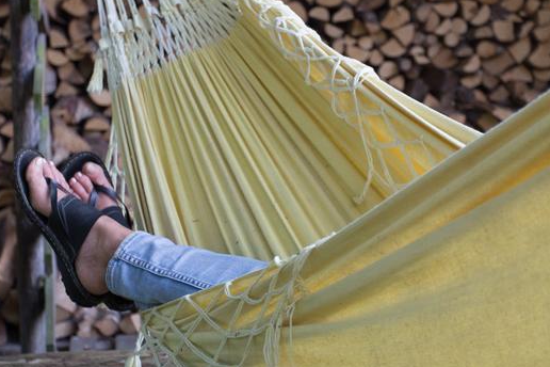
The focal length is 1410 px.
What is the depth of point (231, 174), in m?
2.050
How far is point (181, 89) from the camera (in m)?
2.119
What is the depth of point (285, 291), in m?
1.606
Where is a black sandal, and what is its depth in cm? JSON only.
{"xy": [64, 233], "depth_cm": 198.9}
